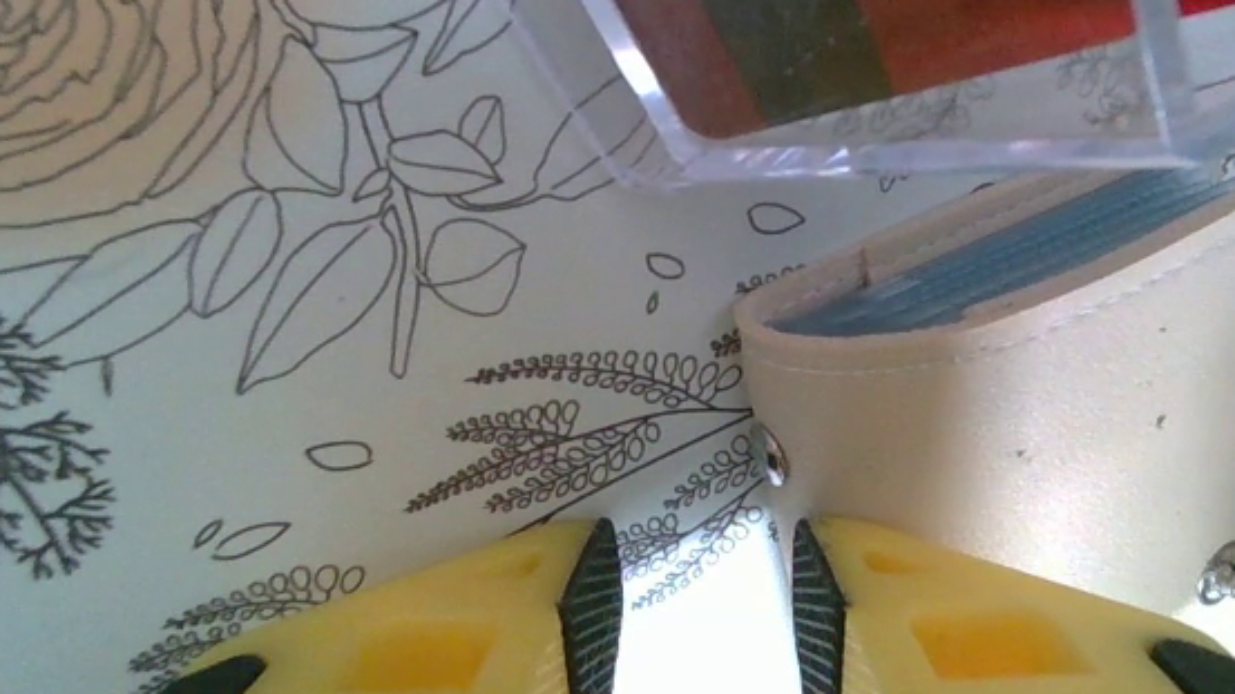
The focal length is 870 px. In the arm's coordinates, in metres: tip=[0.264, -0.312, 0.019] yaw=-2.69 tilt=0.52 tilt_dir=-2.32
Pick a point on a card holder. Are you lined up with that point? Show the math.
Card holder: pixel (1068, 380)
Going straight down, the gripper lands at: (686, 532)
Offset right in the image ≈ 0.028 m
Offset up in the image ≈ 0.022 m
Image right, in the arm's axes = (cos(yaw), sin(yaw)) = (cos(-2.69), sin(-2.69)) = (-0.900, -0.436)
Image up, in the arm's axes = (-sin(yaw), cos(yaw)) = (0.436, -0.900)
Move = offset right × image right + offset up × image up = 0.028 × (-0.900, -0.436) + 0.022 × (0.436, -0.900) = (-0.016, -0.032) m
New position = tip + move = (0.264, -0.312) + (-0.016, -0.032) = (0.248, -0.344) m
Distance to move = √((-0.016)² + (-0.032)²) = 0.036 m
Lined up (within 0.02 m)? 0.036 ≥ 0.02, so no
